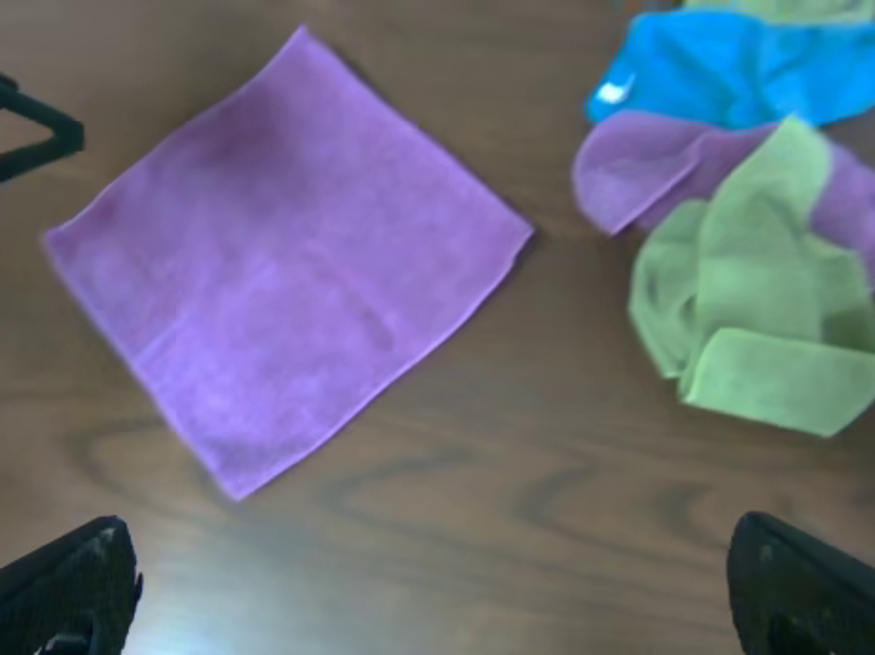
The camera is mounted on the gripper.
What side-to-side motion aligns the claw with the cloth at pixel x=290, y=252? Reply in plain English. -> The lateral shift required before the jaws line up with the cloth at pixel x=290, y=252 is 109 millimeters left.
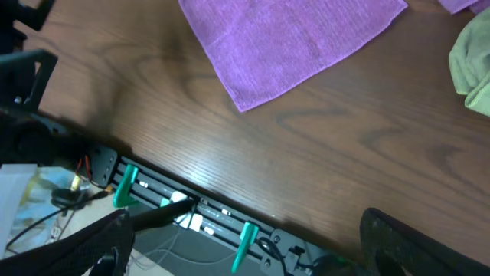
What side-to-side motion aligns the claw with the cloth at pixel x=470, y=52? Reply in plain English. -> The lateral shift required before the jaws line up with the cloth at pixel x=470, y=52 is 302 millimeters right.
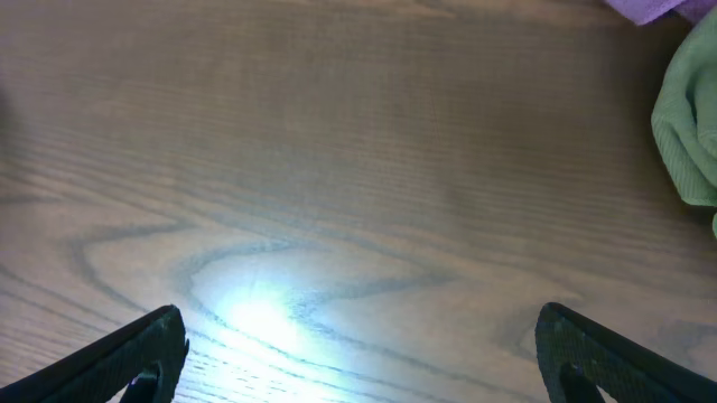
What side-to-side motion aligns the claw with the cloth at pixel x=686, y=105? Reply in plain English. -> The lateral shift required before the jaws line up with the cloth at pixel x=686, y=105 is 193 millimeters right.
